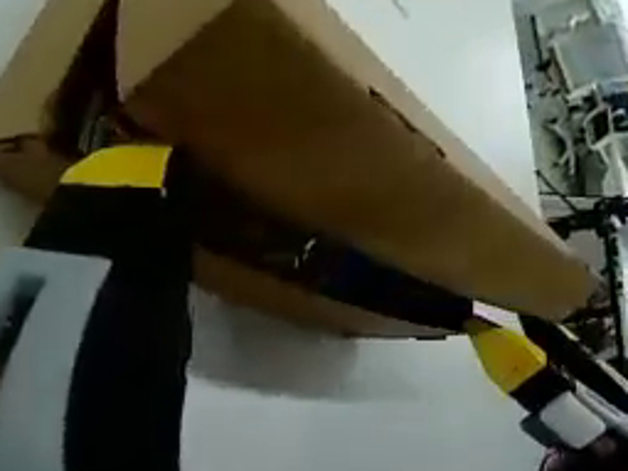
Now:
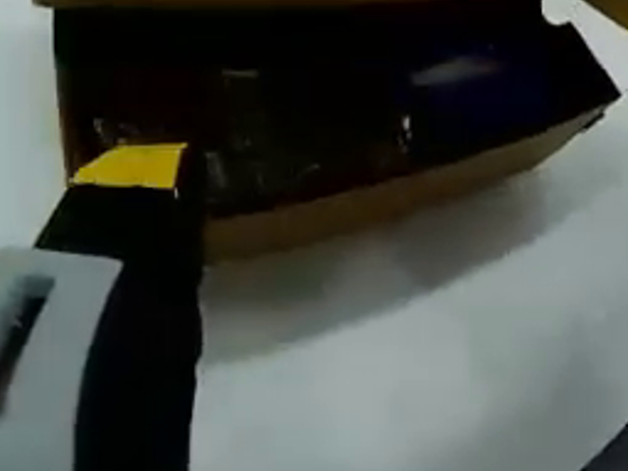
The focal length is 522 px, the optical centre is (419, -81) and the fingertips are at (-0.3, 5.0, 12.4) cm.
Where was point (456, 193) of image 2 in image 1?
[284, 314]
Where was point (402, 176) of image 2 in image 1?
[277, 277]
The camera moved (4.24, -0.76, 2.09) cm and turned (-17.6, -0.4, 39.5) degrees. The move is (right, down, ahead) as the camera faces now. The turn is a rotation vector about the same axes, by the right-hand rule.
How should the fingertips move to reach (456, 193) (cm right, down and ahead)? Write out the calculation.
Same point in image 1: (284, 314)
Lens distortion: too large to triangulate
Depth: about 27.4 cm
Right of the camera: about 2.2 cm
Down from the camera: about 16.0 cm
From the fingertips = (right, down, depth) - fingertips = (2.2, 16.0, 27.4) - (-0.3, 5.0, 12.4) = (2.5, 11.0, 15.0) cm
Between the fingers? no
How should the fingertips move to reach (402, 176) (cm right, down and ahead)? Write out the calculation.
Same point in image 1: (277, 277)
Lens distortion: too large to triangulate
Depth: about 18.5 cm
Right of the camera: about -0.7 cm
Down from the camera: about 9.9 cm
From the fingertips = (right, down, depth) - fingertips = (-0.7, 9.9, 18.5) - (-0.3, 5.0, 12.4) = (-0.4, 4.9, 6.1) cm
Between the fingers? no
